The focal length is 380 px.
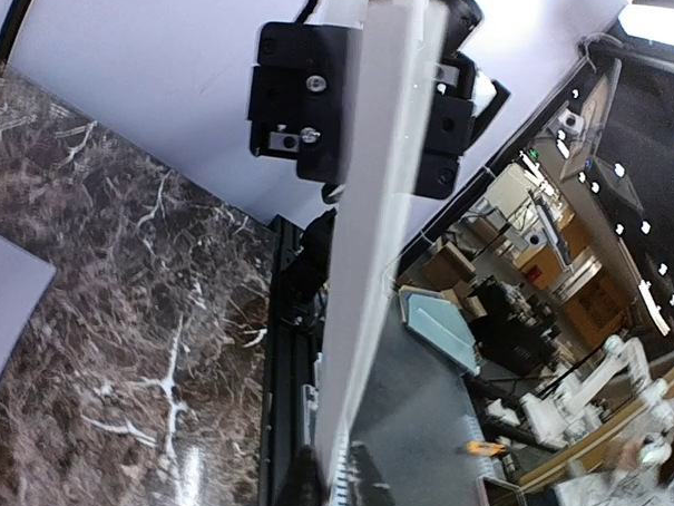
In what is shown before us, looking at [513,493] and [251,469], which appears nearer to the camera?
[251,469]

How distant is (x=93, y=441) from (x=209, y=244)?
14.22 inches

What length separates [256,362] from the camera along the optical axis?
17.84 inches

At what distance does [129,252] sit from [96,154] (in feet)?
0.704

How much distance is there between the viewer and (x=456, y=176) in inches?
6.47

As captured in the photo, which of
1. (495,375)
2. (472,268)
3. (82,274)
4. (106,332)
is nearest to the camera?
(106,332)

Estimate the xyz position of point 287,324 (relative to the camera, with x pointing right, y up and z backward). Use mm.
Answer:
(-71, -105, -548)

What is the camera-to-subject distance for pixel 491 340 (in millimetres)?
3381

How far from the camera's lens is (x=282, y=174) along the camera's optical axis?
745mm

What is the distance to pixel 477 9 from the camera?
19.8 cm

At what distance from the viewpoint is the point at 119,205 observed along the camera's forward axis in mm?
478

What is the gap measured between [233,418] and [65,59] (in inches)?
28.88

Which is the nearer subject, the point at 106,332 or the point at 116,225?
the point at 106,332

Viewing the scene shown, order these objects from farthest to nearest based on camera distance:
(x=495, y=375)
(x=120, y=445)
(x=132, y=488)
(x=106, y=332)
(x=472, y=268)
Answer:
(x=472, y=268) > (x=495, y=375) > (x=106, y=332) > (x=120, y=445) > (x=132, y=488)

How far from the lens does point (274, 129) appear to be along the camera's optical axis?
0.565 ft

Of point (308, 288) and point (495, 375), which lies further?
point (495, 375)

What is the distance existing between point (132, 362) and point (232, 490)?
0.521 feet

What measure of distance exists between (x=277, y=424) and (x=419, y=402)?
0.312 metres

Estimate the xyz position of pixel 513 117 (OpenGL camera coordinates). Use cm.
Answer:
(36.8, 28.1, -70.6)

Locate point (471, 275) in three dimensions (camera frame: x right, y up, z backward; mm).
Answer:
(1376, -231, -3740)

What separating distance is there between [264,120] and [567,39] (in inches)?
30.81

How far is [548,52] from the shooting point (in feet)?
2.072

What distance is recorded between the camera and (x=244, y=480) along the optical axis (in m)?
0.318
